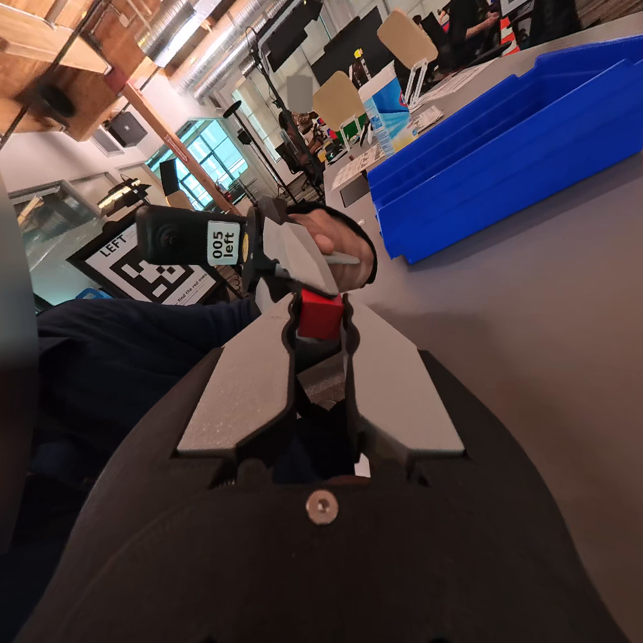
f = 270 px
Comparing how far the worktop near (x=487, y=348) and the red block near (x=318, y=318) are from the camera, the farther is the worktop.
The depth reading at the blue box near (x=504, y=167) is 29.2 centimetres.
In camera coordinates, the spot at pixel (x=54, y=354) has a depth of 29.8 centimetres.
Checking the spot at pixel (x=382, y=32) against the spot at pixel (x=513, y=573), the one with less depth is the spot at pixel (x=513, y=573).
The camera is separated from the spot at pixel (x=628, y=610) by 12.0 centimetres.
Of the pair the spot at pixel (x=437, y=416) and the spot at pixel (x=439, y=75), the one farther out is the spot at pixel (x=439, y=75).
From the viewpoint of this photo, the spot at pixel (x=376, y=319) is 11.1 centimetres away.
